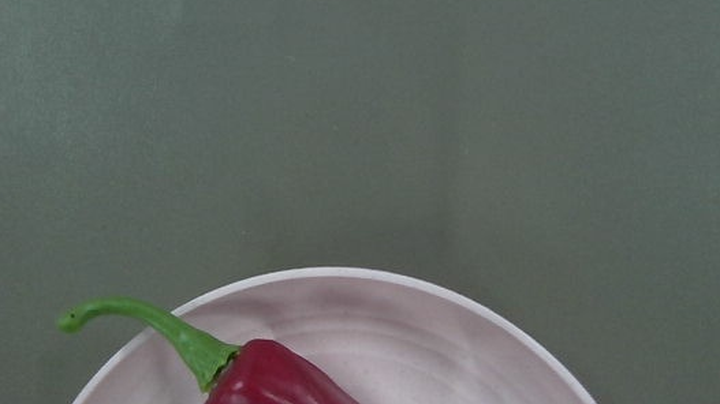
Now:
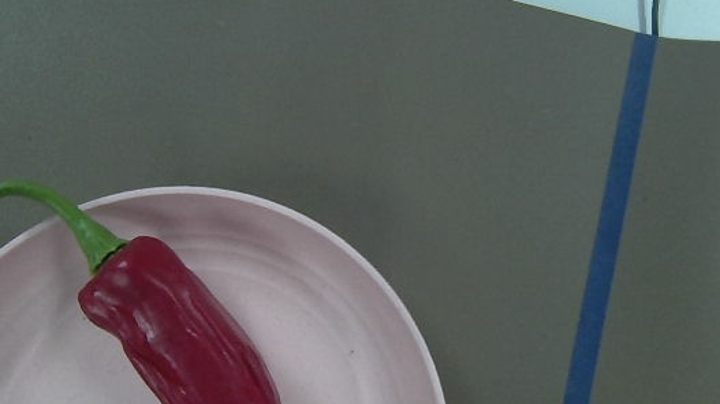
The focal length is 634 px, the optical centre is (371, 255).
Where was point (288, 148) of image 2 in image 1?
[393, 192]
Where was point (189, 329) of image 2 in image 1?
out of view
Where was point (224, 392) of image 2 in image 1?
out of view
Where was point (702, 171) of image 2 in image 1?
out of view
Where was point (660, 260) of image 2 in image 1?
out of view
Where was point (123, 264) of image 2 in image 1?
[239, 384]
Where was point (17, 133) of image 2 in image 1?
[88, 223]
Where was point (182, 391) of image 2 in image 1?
out of view
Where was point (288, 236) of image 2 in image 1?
[417, 307]
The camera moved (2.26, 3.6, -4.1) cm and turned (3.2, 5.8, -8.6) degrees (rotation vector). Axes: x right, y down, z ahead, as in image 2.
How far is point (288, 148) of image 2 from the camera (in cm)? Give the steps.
Same point in image 1: (393, 192)
Lens distortion: small
Corrected for the turn = (393, 192) rotated by (-3.2, -5.8, 8.6) degrees = (336, 227)
Disparity in y = 227 - 148 = 79 px
Pixels from centre = 227 - 255 = -28 px
Depth = (focal length · move down - pixels from centre · move ahead) / disparity = (634 · 3.6 - (-28) · (-4.1)) / 79 = (2282.4 - 114.8) / 79 = 2167.6 / 79 = 27.4 cm
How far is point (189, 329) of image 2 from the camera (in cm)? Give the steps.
Same point in image 1: out of view, so can't triangulate
Depth by eye ≈ 21.3 cm
